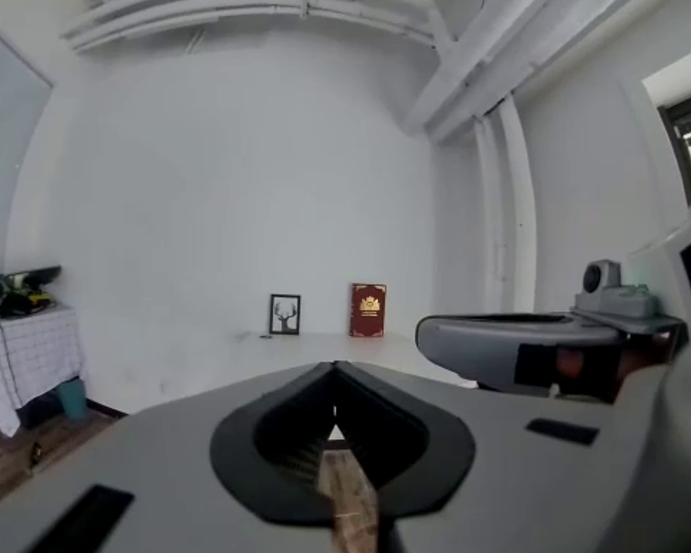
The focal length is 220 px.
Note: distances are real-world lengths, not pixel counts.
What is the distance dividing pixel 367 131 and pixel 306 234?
2.392 feet

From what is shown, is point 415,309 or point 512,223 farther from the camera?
point 415,309

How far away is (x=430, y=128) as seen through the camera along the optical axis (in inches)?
46.06

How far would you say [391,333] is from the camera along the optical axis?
1161 mm

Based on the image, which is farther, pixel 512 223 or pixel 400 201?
pixel 400 201

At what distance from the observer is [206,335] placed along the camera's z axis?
965mm

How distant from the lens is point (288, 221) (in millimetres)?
1042

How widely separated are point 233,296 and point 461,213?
141.2 centimetres

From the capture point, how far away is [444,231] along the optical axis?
123.7cm

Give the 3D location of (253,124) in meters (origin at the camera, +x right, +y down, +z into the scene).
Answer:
(-0.508, -0.848, 0.969)

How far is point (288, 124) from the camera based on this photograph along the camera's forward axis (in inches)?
39.86

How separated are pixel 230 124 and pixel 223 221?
58.4 cm

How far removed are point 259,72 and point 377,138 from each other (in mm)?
883

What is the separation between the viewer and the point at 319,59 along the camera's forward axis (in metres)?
1.028

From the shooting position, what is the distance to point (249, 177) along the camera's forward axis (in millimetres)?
984

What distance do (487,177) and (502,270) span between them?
0.472 meters

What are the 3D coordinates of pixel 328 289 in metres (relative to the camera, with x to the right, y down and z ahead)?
(-0.087, 0.067, 1.102)

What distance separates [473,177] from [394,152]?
59.9 centimetres

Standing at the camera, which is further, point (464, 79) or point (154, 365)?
point (154, 365)

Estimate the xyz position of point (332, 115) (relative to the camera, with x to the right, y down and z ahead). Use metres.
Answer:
(-0.062, -0.942, 1.066)

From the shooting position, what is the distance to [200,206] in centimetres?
93.4

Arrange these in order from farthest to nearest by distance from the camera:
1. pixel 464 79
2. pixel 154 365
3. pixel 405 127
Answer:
pixel 405 127 → pixel 154 365 → pixel 464 79

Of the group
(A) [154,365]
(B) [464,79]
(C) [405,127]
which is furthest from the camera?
(C) [405,127]
